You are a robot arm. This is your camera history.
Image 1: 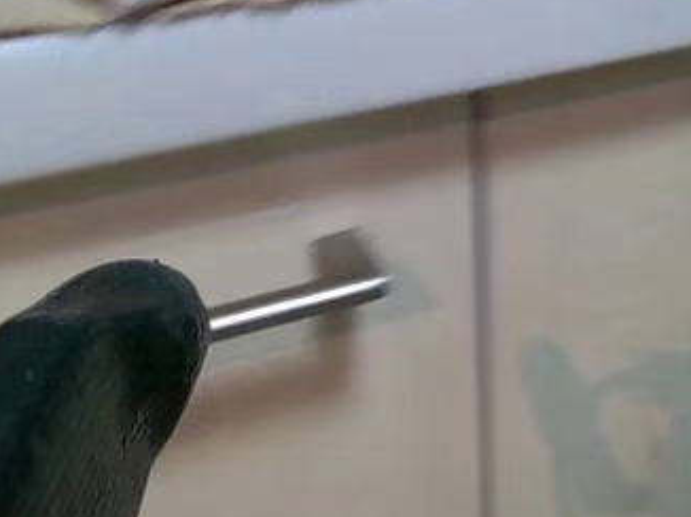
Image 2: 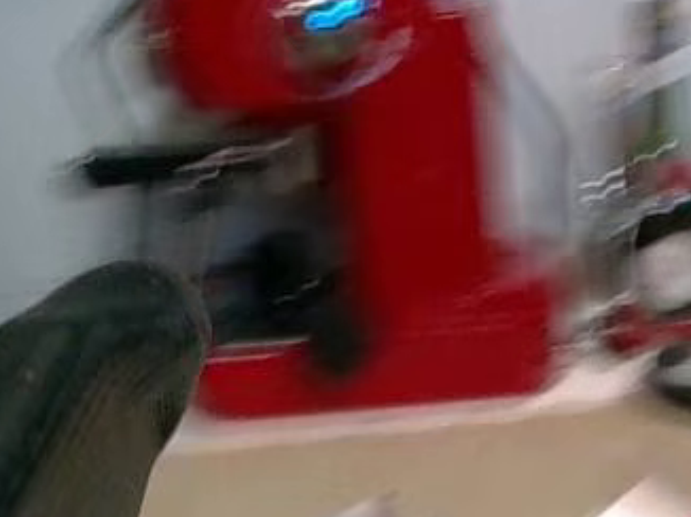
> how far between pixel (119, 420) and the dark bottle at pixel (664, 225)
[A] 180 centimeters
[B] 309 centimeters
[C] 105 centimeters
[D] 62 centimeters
D
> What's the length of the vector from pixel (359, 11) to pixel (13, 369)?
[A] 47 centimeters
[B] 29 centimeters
A
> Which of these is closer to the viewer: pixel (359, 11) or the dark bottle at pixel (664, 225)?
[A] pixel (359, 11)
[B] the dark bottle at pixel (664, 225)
A
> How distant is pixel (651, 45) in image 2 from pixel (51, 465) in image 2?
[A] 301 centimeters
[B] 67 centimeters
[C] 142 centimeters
B
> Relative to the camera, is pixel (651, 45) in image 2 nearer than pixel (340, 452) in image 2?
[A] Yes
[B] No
B
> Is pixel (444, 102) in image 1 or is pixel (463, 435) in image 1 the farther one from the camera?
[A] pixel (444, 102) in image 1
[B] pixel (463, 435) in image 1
B
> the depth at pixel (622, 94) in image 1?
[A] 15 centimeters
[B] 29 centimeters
B
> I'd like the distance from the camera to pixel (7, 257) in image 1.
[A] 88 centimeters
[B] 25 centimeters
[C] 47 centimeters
B
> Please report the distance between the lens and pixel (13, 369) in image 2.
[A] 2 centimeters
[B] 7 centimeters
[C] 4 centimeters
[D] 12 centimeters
B
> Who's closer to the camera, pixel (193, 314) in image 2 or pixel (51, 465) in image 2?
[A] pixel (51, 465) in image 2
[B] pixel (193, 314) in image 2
A
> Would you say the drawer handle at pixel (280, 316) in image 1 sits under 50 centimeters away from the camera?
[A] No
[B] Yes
B
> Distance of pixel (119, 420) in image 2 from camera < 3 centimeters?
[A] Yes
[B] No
B
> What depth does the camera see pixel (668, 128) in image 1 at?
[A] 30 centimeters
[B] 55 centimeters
A
